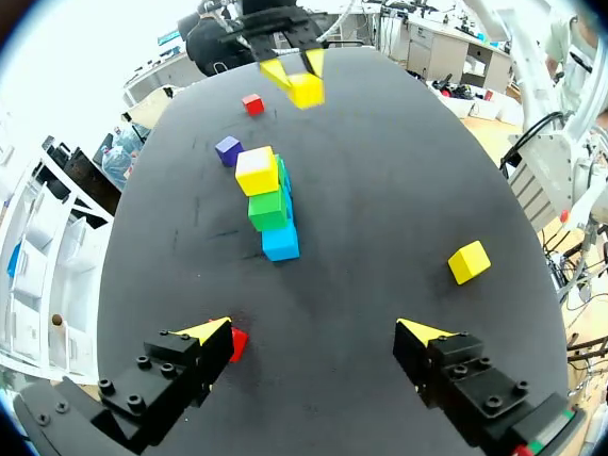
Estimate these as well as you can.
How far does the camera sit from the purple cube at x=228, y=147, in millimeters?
The purple cube at x=228, y=147 sits about 293 millimeters away.
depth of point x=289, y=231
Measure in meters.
0.210 meters.
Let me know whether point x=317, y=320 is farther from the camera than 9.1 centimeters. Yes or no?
yes
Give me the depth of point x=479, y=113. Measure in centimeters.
The camera is 136.0 centimeters from point x=479, y=113.
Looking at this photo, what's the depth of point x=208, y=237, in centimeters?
Somewhere near 25.9 centimeters.
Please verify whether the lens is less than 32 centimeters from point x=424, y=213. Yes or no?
yes
